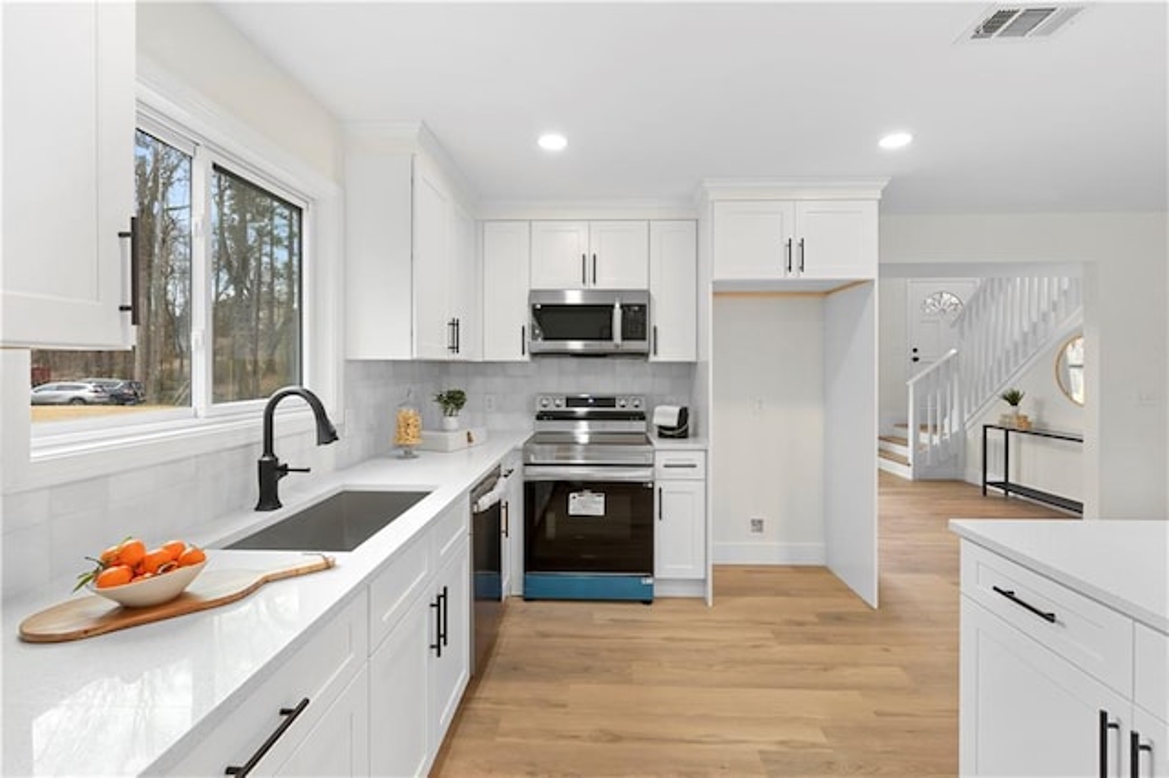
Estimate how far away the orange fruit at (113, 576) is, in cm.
108.1
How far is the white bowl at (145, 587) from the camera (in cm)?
110.4
